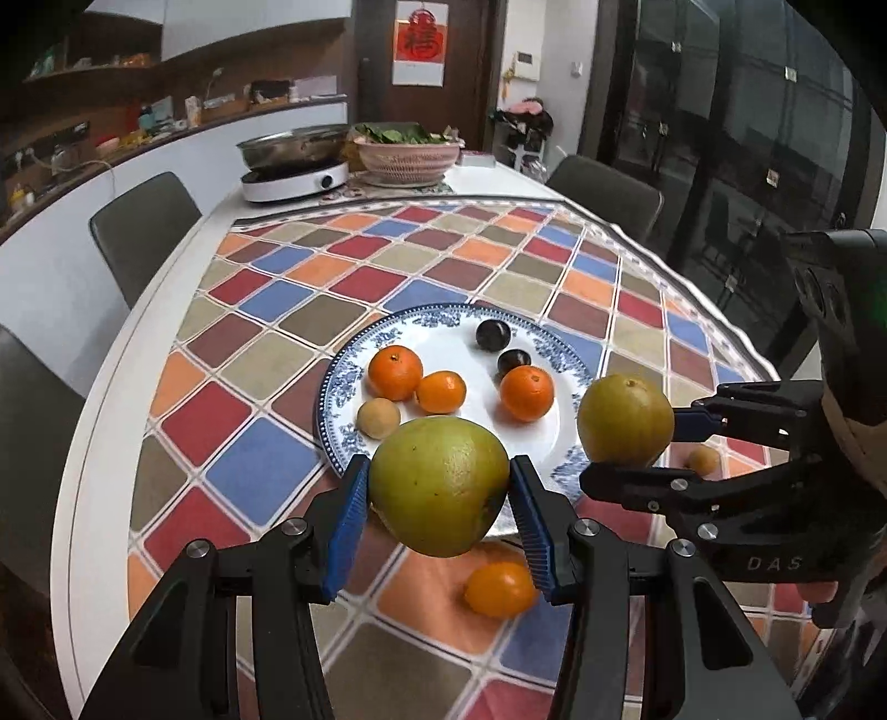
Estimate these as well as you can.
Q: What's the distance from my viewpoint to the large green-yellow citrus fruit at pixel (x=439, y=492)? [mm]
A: 95
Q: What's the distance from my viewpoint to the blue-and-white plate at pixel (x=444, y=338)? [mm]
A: 303
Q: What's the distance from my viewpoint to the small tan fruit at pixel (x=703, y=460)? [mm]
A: 206
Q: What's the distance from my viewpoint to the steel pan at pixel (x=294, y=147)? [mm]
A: 511
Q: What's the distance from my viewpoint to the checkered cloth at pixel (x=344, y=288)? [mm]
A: 362
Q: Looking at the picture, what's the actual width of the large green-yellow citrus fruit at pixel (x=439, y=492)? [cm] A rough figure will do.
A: 5
